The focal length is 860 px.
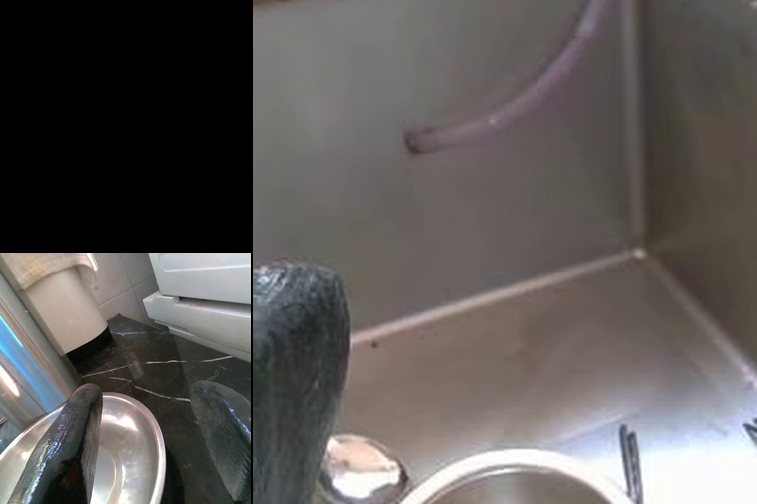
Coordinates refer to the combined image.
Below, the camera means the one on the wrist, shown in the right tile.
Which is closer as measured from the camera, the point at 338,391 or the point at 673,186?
the point at 338,391

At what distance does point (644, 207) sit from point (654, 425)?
0.15 metres

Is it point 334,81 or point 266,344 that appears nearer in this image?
point 266,344

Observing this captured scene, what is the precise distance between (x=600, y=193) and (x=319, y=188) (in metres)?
0.18

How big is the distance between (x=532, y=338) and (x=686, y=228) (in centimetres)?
11.7

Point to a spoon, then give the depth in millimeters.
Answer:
[363,477], 441 millimeters

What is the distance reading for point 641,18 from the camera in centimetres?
47.1

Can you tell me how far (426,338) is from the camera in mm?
537

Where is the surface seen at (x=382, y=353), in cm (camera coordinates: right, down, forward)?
(-7.6, 6.3, 53.1)

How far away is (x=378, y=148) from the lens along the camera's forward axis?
48.7 cm

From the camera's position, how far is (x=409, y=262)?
0.53 m

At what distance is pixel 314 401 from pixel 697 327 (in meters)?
0.44

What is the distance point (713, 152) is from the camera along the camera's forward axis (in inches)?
17.40

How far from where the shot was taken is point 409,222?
516mm

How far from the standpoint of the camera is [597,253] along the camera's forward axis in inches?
22.49

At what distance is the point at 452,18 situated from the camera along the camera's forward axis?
461 millimetres

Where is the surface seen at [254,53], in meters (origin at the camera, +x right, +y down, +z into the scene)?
(-0.129, -0.103, 0.437)

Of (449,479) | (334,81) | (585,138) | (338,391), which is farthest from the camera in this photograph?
(585,138)
